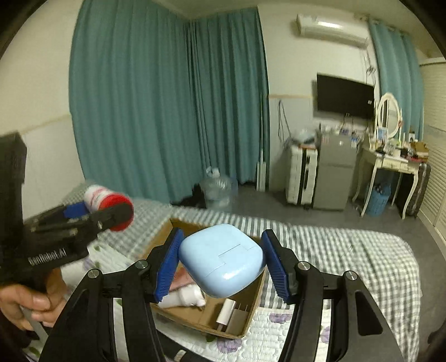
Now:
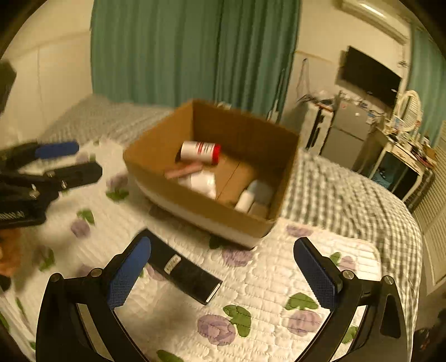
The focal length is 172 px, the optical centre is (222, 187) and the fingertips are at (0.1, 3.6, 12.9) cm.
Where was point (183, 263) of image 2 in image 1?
[188, 354]
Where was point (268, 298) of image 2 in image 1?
out of view
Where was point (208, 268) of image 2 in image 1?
[207, 356]
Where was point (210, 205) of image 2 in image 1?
[196, 327]
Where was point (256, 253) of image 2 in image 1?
[244, 340]
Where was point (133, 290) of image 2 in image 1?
out of view
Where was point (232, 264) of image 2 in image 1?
[225, 351]
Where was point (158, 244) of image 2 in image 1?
[166, 342]
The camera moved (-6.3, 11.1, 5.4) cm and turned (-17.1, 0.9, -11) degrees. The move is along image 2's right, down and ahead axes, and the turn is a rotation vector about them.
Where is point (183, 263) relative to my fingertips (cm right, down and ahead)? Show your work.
Match in image 1: (188, 354)
Lens distortion: too large to triangulate
Depth by eye ~ 21.4 cm
Right of the camera ~ -5.4 cm
Down from the camera ~ 10.4 cm
Offset = (right, down, depth) - fingertips = (-5.4, 10.4, 21.4) - (0.1, 3.6, 12.9) = (-5.5, 6.8, 8.5) cm
Would closing now pinch that exact spot? no
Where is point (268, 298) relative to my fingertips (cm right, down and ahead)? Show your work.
Match in image 1: out of view, so can't triangulate
Depth by eye ~ 18.7 cm
Right of the camera ~ 6.0 cm
Down from the camera ~ 14.8 cm
Offset = (right, down, depth) - fingertips = (6.0, 14.8, 18.7) - (0.1, 3.6, 12.9) = (5.9, 11.2, 5.8) cm
Would closing now pinch that exact spot? no
